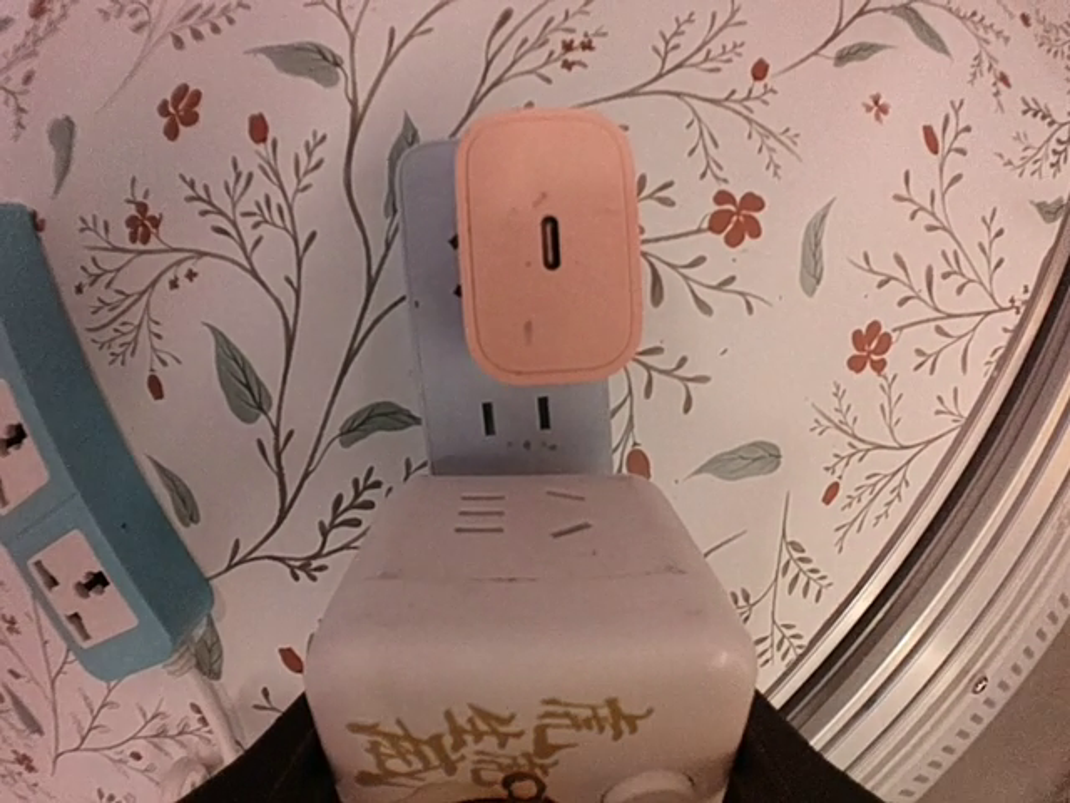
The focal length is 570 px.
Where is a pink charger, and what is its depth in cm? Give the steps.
Pixel: (547, 204)
Endpoints: (543, 112), (555, 384)
Apparent size = sqrt((555 - 543)**2 + (384 - 112)**2) = 272 px
True size ~ 4.2 cm
Depth = focal length * true size / apparent size = 570 * 4.2 / 272 = 8.8 cm
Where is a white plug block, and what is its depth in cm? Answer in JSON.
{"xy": [69, 572], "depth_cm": 12.7}
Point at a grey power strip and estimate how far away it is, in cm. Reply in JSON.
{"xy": [485, 425], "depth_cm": 13.1}
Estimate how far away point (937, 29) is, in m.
0.143
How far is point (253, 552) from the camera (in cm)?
16.1
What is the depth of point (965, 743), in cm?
20.6
